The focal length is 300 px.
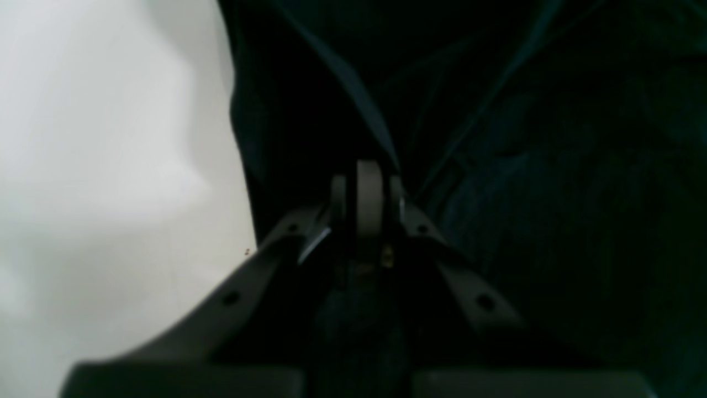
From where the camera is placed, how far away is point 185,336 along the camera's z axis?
0.053 m

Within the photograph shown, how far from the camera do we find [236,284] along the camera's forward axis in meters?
0.067

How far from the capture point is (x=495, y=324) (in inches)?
2.26

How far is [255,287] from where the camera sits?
2.59 inches

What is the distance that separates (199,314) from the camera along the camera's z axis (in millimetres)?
58

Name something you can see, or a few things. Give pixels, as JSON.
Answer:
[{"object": "T-shirt", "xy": [525, 194]}]
